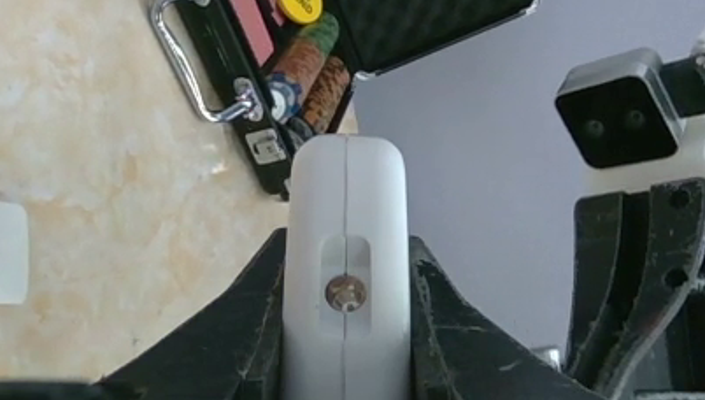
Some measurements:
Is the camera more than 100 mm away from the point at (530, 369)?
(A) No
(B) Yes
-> (A)
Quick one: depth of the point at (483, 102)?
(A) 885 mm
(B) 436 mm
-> (A)
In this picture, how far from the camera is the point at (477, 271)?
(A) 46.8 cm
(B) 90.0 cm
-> (B)
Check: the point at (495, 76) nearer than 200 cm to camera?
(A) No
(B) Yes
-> (B)
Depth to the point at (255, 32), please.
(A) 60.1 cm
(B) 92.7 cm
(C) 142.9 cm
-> (A)
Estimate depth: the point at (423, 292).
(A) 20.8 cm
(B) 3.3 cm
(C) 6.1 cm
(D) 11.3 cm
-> (D)
